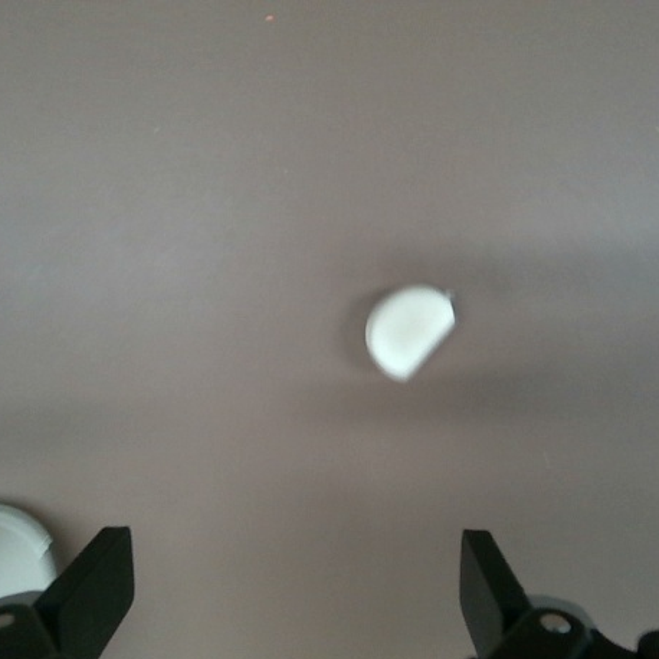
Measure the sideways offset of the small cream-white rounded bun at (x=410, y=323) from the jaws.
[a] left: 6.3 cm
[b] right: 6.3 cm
[b]
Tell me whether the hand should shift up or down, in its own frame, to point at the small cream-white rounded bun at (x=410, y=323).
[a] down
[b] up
[b]
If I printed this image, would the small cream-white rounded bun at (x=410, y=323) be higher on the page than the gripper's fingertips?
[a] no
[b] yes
[b]
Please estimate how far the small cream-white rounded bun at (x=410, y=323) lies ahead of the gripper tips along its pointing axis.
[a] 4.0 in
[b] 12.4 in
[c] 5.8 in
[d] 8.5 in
[d]
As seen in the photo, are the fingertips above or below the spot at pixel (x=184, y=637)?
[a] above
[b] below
[a]
